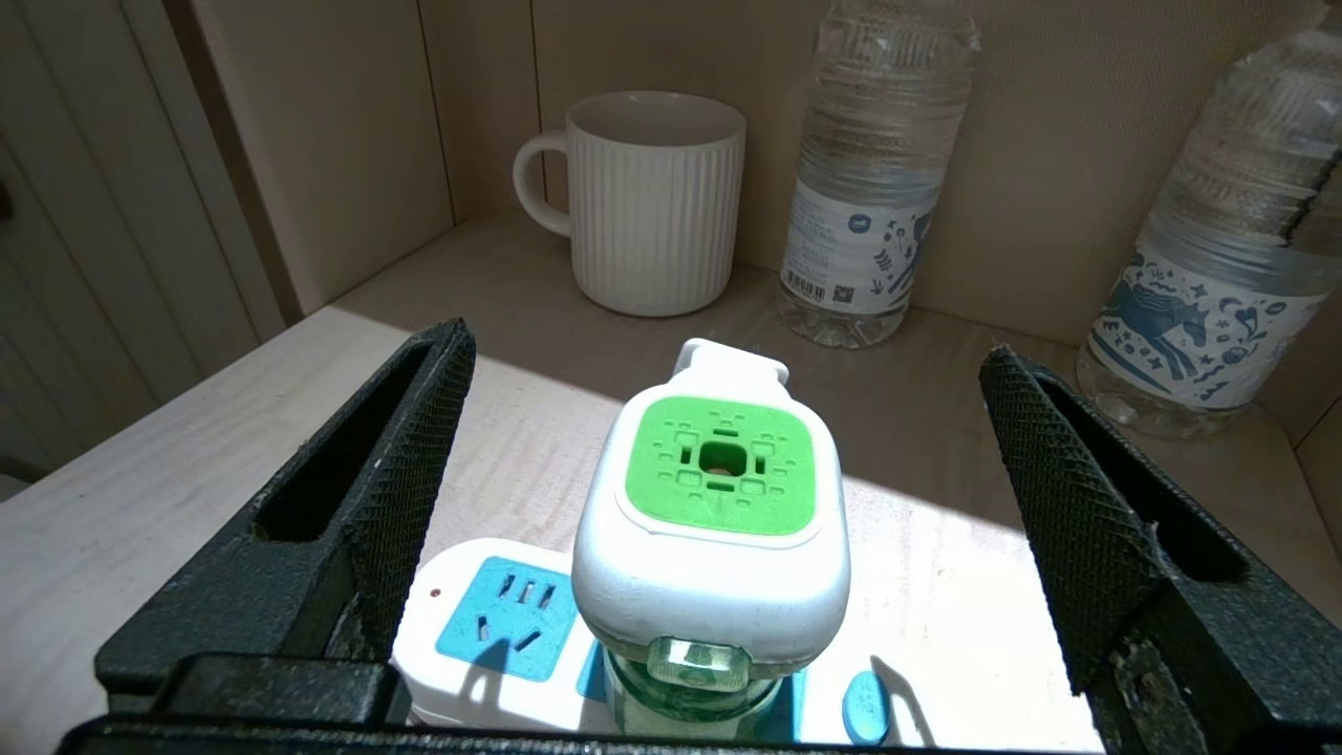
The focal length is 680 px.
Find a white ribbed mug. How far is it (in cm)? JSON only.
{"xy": [635, 239], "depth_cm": 33.8}
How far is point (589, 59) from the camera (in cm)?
39.0
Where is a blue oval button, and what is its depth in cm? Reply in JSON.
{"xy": [864, 698], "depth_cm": 17.0}
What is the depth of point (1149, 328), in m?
0.287
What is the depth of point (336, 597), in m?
0.069
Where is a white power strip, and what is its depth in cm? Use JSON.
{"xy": [496, 656], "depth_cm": 17.6}
